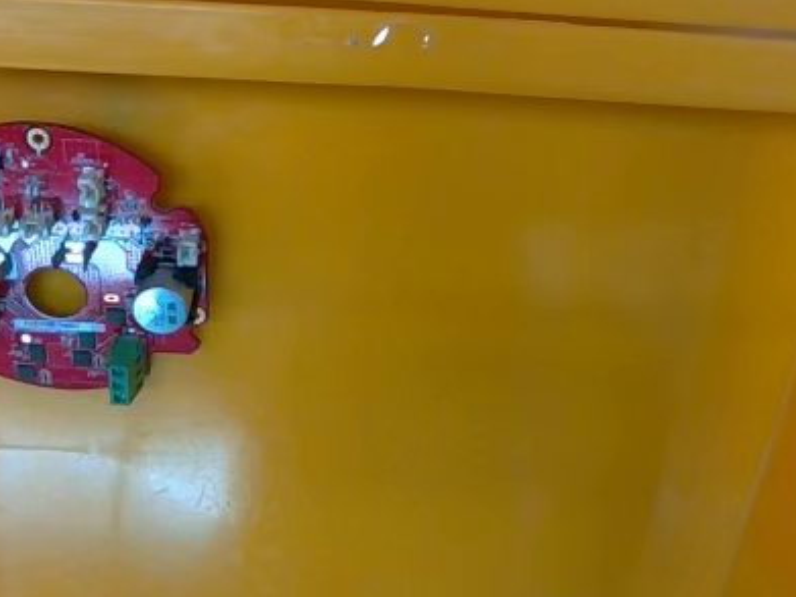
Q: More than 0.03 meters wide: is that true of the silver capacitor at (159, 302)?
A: No
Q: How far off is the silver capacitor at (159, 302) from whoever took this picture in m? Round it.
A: Close to 0.22 meters.
